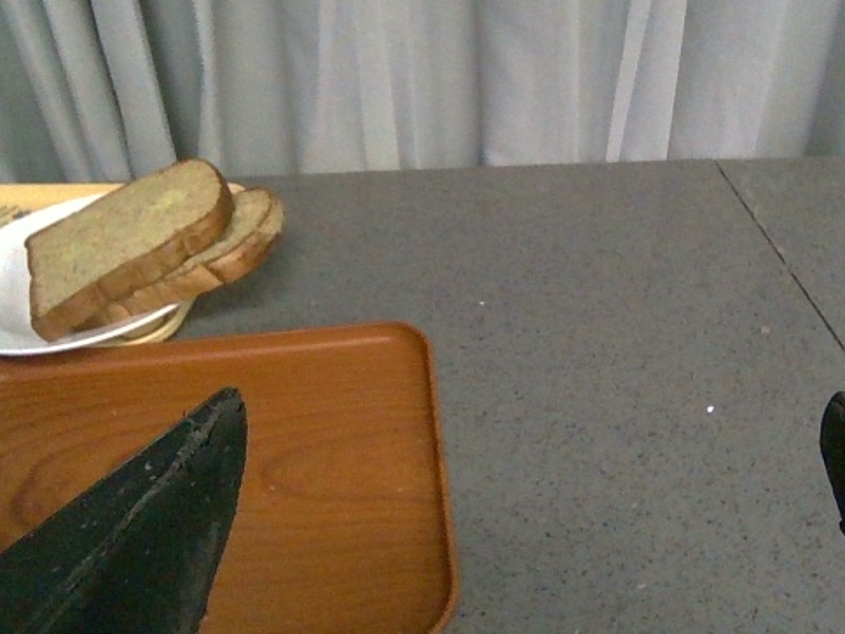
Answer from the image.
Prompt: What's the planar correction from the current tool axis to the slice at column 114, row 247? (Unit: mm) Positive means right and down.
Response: (-253, 158)

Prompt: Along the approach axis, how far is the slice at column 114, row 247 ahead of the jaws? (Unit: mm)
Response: 328

